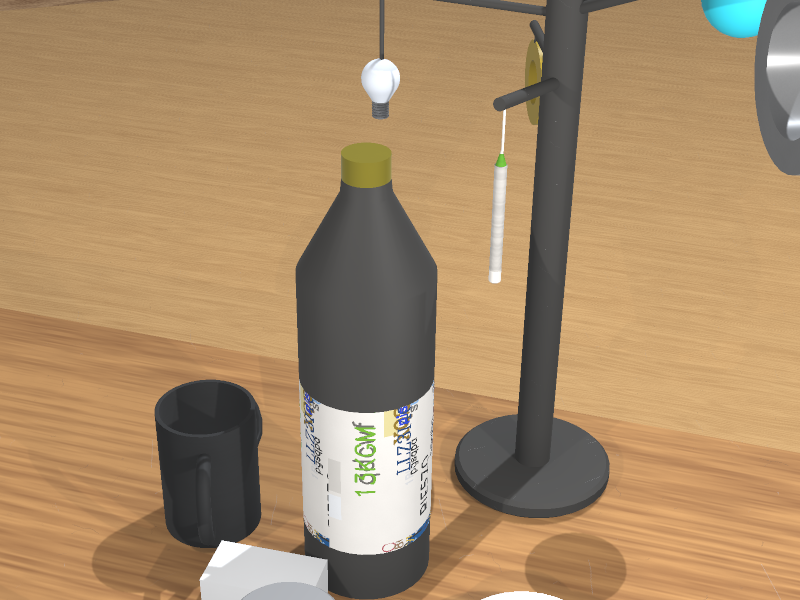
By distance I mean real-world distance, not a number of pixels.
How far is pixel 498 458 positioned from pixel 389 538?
16.5 cm

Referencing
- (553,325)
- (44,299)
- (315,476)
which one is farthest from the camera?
(44,299)

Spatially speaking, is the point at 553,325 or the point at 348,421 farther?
the point at 553,325

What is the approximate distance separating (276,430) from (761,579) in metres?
0.39

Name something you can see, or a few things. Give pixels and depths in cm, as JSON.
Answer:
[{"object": "bottle", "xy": [367, 384], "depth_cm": 79.4}, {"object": "mug", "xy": [209, 462], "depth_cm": 87.6}]

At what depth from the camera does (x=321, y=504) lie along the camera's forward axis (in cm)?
85.5

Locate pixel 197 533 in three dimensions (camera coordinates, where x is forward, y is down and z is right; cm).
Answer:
(92.0, 16.6, -14.4)

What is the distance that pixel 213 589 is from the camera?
2.815ft

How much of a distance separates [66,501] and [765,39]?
0.59 meters

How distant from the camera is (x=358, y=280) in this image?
30.11 inches

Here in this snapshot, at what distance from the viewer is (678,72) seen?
3592 mm

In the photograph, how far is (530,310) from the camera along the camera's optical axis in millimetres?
924

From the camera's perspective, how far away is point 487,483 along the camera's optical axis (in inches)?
38.22

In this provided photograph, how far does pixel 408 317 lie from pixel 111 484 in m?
0.33

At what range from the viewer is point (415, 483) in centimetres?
85.0

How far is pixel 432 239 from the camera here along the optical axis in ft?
8.91

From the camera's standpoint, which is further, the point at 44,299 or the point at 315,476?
the point at 44,299

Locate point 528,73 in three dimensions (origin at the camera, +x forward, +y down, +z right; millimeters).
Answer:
(951, -166, 94)
